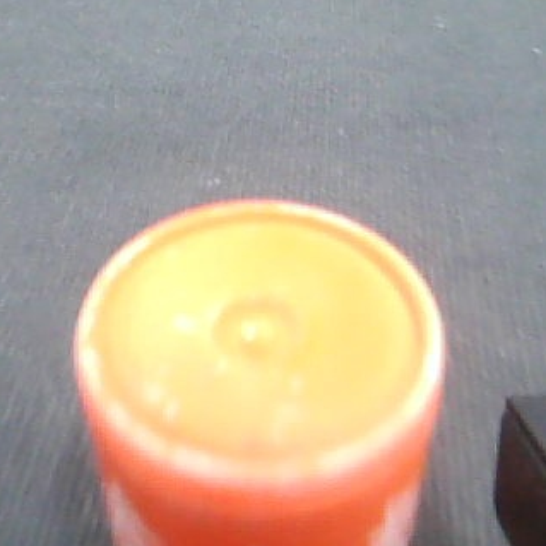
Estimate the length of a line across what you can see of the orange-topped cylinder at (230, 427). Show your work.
Real size: about 3.7 cm
Edges: (91, 427), (432, 427)
Size in the image = 432 - 91 = 341 px
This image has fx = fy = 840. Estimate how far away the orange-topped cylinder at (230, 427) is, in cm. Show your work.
Depth = focal length * real size / size in the image = 840 * 3.7 / 341 = 9.1 cm
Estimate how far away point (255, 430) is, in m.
0.086
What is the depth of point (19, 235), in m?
0.223
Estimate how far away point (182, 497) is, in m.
0.086
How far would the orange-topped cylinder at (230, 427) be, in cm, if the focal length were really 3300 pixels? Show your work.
Depth = focal length * real size / size in the image = 3300 * 3.7 / 341 = 35.8 cm
